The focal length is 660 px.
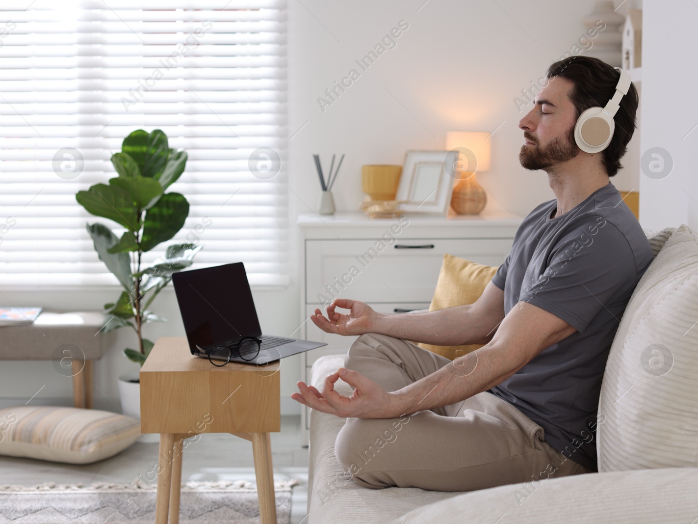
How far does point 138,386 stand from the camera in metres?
2.98

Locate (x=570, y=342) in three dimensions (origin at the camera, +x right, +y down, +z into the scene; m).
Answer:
(0.48, 0.17, 1.42)

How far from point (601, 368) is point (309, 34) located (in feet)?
7.71

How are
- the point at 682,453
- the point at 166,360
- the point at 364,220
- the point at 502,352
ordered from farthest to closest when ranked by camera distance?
1. the point at 364,220
2. the point at 166,360
3. the point at 502,352
4. the point at 682,453

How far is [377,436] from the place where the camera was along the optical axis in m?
1.31

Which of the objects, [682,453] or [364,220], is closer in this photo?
[682,453]

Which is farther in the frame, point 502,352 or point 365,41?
point 365,41

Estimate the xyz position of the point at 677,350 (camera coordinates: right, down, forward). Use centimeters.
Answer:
(55, 15, 109)

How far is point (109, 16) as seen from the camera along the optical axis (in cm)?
318

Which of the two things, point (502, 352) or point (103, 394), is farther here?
point (103, 394)

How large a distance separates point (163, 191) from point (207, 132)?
62 centimetres

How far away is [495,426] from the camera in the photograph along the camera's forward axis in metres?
1.39

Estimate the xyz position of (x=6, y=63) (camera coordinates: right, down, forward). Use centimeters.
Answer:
(-163, -94, 320)

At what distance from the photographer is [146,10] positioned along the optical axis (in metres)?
3.19

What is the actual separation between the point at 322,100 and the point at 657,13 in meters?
1.70

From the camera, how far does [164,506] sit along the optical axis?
1.74 meters

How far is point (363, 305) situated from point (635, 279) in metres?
0.73

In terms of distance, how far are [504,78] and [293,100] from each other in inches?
41.3

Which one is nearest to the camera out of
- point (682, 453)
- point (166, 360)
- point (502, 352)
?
point (682, 453)

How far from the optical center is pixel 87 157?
3248 mm

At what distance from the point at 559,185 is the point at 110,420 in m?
2.09

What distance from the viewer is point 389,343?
1732 mm

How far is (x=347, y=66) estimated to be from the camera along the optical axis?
323 cm
